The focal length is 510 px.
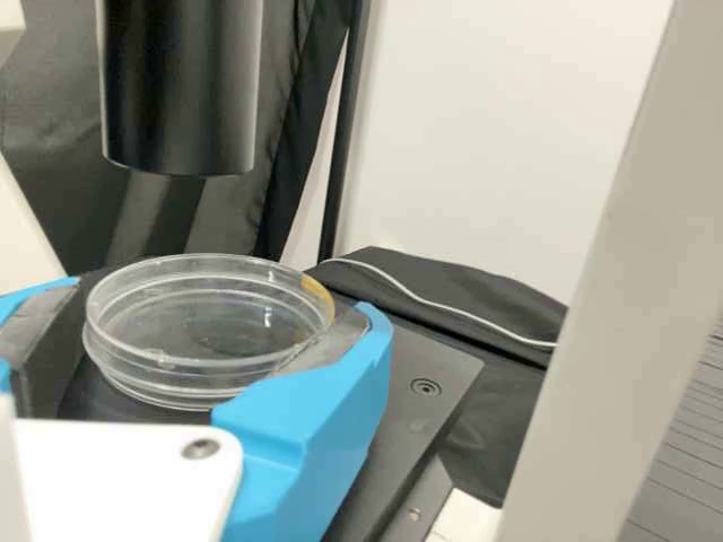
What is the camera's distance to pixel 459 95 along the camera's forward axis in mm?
819

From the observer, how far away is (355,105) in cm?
91.6

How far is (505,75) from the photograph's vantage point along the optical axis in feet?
2.538
